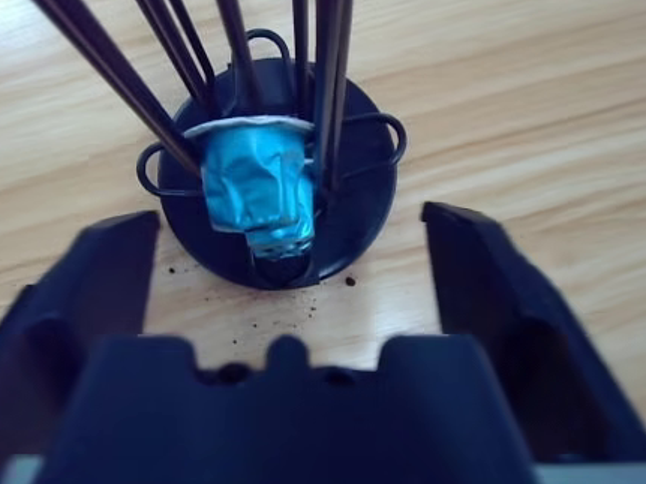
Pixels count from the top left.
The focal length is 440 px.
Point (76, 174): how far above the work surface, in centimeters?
Roughly 0.0 centimetres

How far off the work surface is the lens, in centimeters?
Roughly 20.5 centimetres

